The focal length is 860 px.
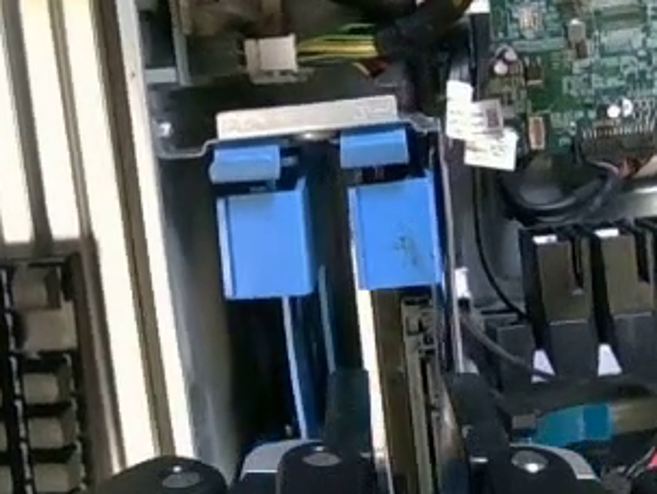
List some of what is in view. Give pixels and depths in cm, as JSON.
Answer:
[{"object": "disk", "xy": [410, 343], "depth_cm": 22.3}]

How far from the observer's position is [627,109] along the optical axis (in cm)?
33.8

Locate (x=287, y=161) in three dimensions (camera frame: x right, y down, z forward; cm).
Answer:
(-1.1, -2.3, 22.2)

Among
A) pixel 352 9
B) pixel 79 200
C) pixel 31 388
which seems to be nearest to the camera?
pixel 352 9

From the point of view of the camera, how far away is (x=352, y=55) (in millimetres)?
270

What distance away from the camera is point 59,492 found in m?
0.368

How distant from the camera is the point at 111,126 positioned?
371mm

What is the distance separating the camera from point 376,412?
0.228 metres

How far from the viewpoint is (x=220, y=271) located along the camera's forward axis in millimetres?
247

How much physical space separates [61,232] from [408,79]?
17.6cm

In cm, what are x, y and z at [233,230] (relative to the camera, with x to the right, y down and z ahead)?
(-2.4, -0.4, 21.3)

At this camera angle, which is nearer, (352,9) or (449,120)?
(449,120)

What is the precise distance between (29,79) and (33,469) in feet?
0.543

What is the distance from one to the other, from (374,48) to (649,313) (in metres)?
0.123

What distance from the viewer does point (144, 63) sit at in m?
0.195

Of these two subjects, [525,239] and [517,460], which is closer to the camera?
[517,460]

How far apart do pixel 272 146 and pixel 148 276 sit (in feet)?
0.612

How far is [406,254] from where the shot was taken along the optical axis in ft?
0.695
